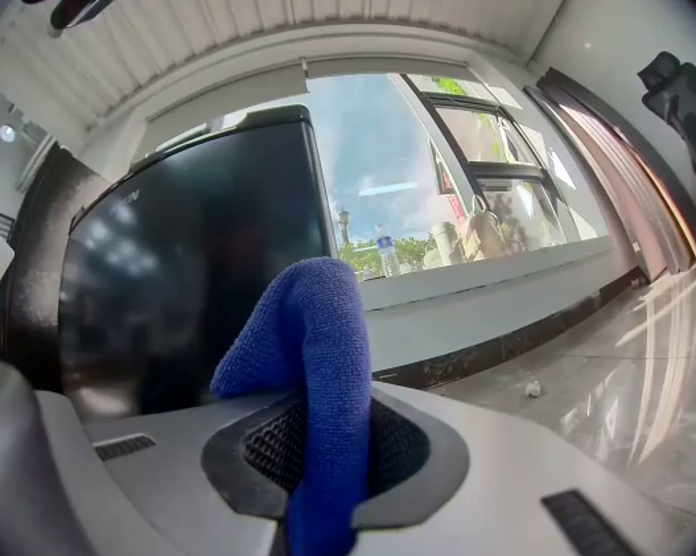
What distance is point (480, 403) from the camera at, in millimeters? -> 395 mm
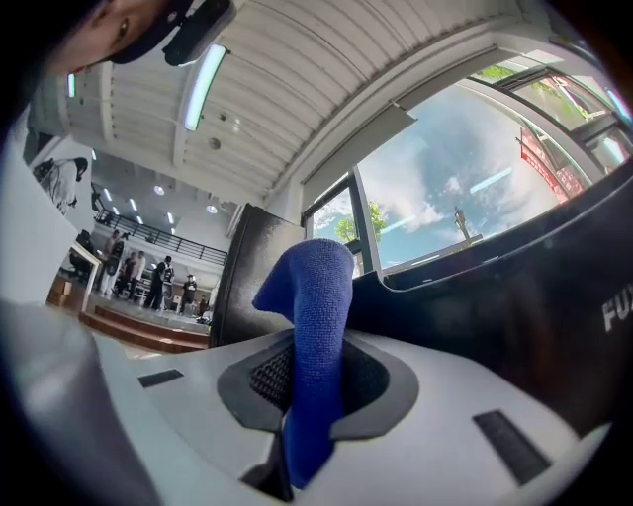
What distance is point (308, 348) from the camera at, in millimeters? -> 73 mm
